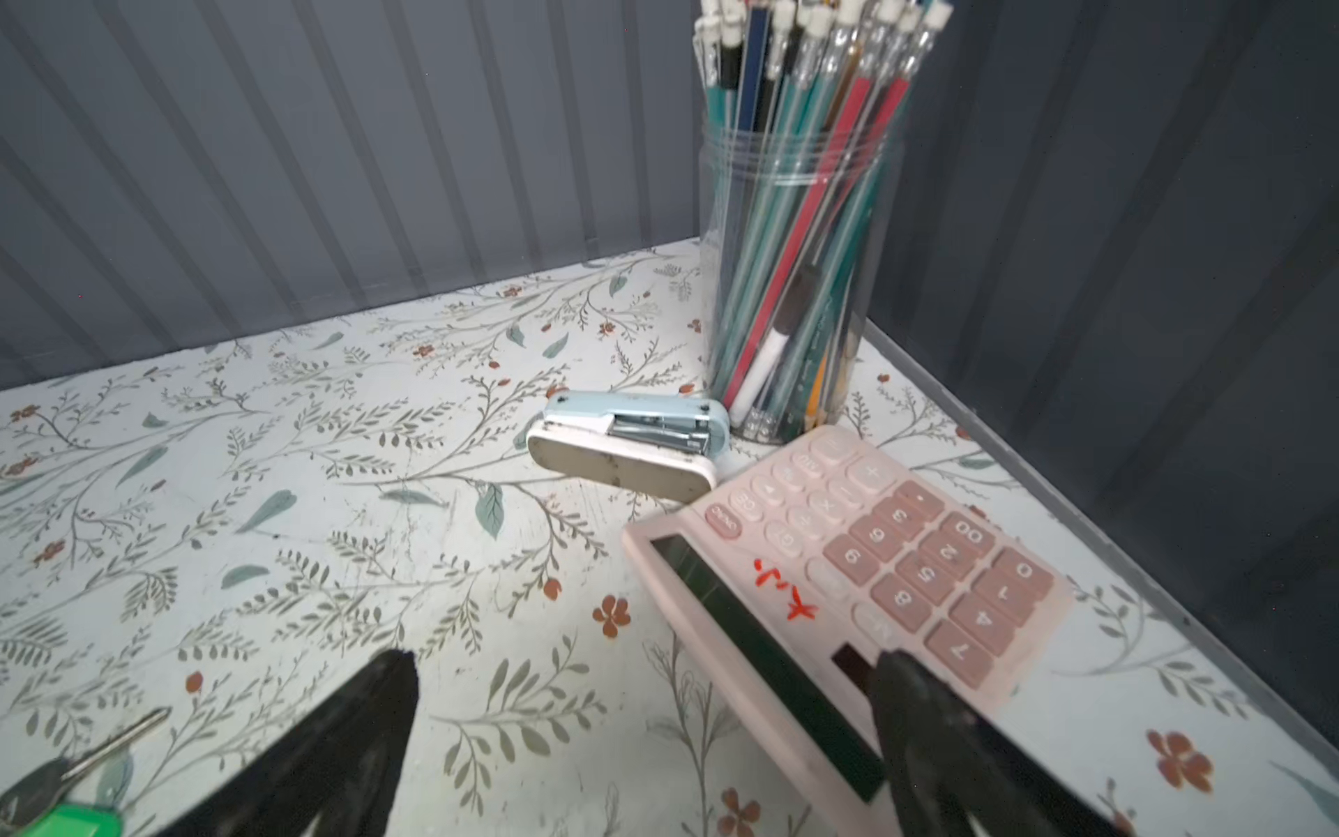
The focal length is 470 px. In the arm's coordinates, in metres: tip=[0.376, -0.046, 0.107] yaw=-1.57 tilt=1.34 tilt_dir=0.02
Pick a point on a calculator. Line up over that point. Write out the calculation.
Calculator: pixel (825, 562)
Going straight down, the gripper lands at: (663, 809)
Error right in the picture ≈ 0.069 m
Error up in the picture ≈ 0.068 m
Picture right, in the arm's axes = (cos(yaw), sin(yaw)) = (cos(-1.57), sin(-1.57)) = (0.001, -1.000)
Picture up, in the arm's axes = (-sin(yaw), cos(yaw)) = (1.000, 0.001)
Move = error right × picture right + error up × picture up = 0.069 × (0.001, -1.000) + 0.068 × (1.000, 0.001) = (0.068, -0.069) m
New position = tip + move = (0.376, -0.046) + (0.068, -0.069) = (0.444, -0.115) m
Distance to move = √(0.068² + (-0.069)²) = 0.097 m
Lined up to begin with (within 0.02 m)? 0.097 ≥ 0.02, so no
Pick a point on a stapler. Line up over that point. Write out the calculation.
Stapler: pixel (644, 443)
Going straight down, the gripper lands at: (663, 809)
Error right in the picture ≈ -0.004 m
Error up in the picture ≈ 0.133 m
Picture right, in the arm's axes = (cos(yaw), sin(yaw)) = (cos(-1.57), sin(-1.57)) = (0.001, -1.000)
Picture up, in the arm's axes = (-sin(yaw), cos(yaw)) = (1.000, 0.001)
Move = error right × picture right + error up × picture up = -0.004 × (0.001, -1.000) + 0.133 × (1.000, 0.001) = (0.133, 0.004) m
New position = tip + move = (0.376, -0.046) + (0.133, 0.004) = (0.509, -0.042) m
Distance to move = √(0.133² + 0.004²) = 0.133 m
Lined up to begin with (within 0.02 m)? 0.133 ≥ 0.02, so no
